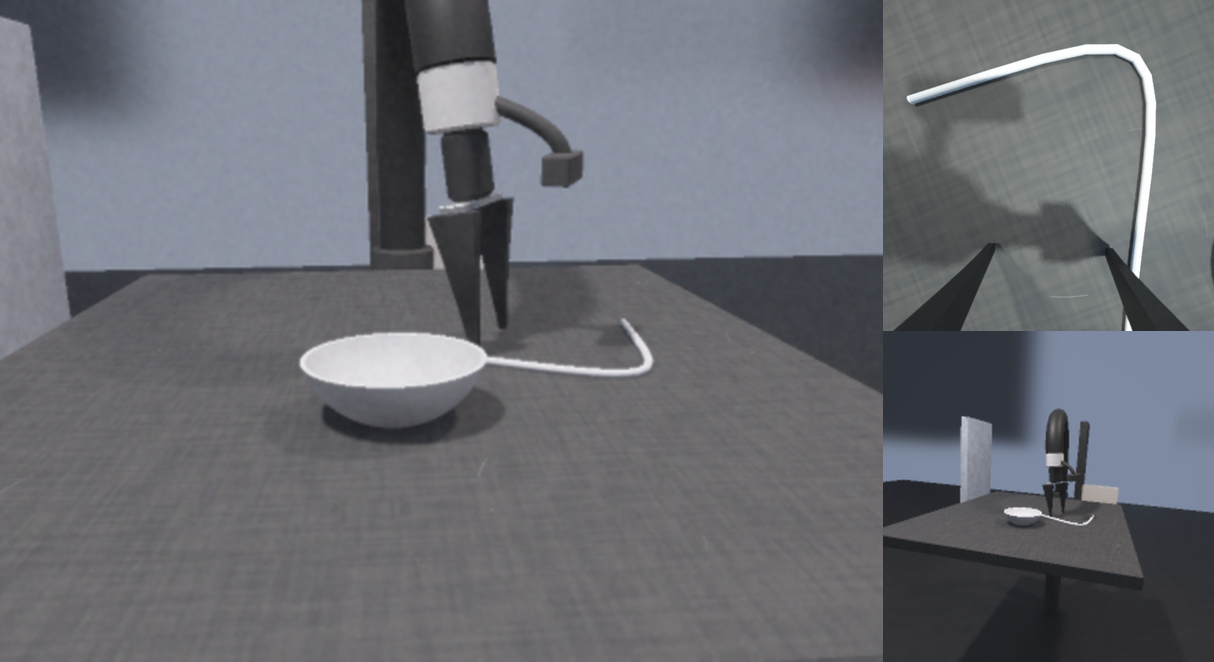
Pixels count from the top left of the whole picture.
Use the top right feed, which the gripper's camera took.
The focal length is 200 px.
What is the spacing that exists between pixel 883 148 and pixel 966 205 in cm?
7.4

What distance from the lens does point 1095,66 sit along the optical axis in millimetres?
134

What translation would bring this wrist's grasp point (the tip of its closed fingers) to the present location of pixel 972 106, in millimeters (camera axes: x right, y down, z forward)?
(-55, -99, 3)

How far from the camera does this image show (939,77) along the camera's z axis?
0.455 ft

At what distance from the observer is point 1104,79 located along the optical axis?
133 millimetres

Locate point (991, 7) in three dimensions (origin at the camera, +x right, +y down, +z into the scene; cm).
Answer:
(-4.0, -11.1, 13.6)

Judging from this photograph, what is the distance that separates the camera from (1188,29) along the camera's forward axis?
130 mm

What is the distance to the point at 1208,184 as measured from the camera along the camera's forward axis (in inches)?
5.16

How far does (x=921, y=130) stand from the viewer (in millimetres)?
140

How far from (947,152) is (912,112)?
0.127ft

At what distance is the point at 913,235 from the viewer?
0.141 m

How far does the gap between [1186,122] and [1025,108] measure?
4.34 inches

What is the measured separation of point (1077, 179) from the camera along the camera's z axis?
0.135 metres

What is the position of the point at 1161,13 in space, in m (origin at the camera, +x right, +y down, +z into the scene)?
(0.076, -0.102, 0.131)

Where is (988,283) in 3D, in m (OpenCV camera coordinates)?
(-0.043, 0.085, 0.139)

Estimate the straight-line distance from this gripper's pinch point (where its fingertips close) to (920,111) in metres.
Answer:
0.134

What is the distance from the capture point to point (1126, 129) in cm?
13.3

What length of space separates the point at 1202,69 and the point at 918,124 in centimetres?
19.9

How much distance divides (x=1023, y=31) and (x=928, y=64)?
7.1 cm

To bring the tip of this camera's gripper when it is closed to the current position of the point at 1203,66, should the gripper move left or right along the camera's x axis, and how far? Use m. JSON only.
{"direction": "right", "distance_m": 0.103}

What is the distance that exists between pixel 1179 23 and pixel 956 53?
15.4 cm
